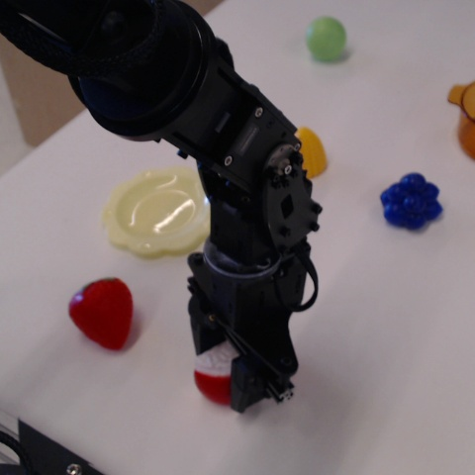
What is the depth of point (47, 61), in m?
0.165
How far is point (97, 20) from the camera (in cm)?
15.9
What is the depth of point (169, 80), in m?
0.185
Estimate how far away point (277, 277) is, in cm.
31.8
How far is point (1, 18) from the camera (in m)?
0.154
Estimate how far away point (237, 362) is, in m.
0.332
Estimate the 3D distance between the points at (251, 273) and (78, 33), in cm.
15.9
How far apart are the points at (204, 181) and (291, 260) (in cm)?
6.4
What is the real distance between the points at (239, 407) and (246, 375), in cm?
3.8
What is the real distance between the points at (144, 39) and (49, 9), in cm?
3.0
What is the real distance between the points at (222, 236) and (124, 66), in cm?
13.4
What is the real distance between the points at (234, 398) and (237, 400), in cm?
0.4
